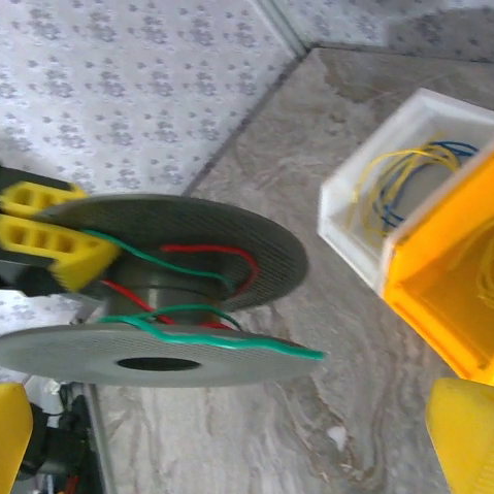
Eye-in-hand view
need the TCP aimed at the white bin at (431, 113), camera frame up or down? -> up
how far to the orange bin at (488, 344) from the fingertips -> 318 mm
gripper to the white bin at (431, 113): go left or go right? -> right
